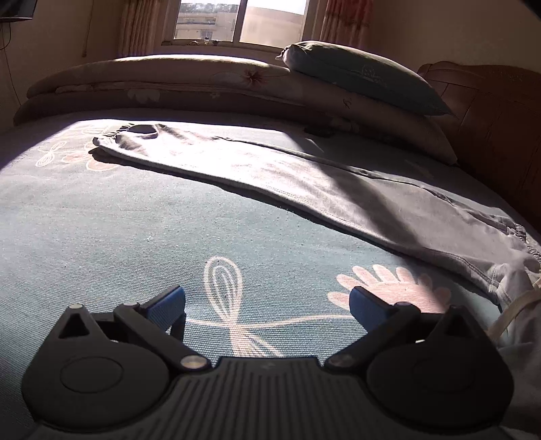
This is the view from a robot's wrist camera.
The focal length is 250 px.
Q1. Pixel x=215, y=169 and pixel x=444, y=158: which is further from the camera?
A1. pixel x=444, y=158

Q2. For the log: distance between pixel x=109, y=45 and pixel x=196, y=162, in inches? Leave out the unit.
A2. 95.2

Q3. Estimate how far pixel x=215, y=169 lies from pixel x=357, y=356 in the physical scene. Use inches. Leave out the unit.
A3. 11.9

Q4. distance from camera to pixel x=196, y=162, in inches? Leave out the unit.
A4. 13.3

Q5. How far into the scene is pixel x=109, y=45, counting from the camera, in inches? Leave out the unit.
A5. 59.9

